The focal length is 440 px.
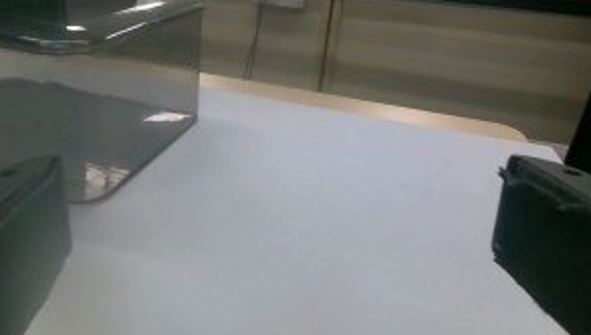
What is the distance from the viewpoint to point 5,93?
22.5 cm

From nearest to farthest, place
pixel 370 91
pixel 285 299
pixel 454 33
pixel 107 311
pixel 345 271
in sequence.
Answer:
1. pixel 107 311
2. pixel 285 299
3. pixel 345 271
4. pixel 454 33
5. pixel 370 91

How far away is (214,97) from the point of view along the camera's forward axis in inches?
16.98

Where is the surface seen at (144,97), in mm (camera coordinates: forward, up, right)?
(274, 45, -99)

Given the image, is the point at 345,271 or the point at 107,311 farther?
the point at 345,271

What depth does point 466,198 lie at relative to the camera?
314 mm

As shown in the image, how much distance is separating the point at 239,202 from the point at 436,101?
1.397 meters

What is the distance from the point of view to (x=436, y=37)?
1447 mm

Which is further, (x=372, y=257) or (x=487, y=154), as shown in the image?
(x=487, y=154)

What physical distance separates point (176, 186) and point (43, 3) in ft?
0.491

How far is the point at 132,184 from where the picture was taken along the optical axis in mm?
281

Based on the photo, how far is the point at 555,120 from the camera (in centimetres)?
150.2

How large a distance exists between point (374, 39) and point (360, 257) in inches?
53.03

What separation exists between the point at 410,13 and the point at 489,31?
9.49 inches

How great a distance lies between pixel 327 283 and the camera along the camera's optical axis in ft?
0.748

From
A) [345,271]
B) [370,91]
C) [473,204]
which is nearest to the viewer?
[345,271]

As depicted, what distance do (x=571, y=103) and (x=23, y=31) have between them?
1.609m

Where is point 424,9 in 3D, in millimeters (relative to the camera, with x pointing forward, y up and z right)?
(1413, 503, 405)

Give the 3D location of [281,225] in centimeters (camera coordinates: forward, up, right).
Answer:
(26.4, -3.4, -0.9)

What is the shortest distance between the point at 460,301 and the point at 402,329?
3.9 cm

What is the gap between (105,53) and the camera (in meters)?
0.222

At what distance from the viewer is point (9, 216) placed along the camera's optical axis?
64 mm

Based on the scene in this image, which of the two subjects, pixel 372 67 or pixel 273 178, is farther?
pixel 372 67
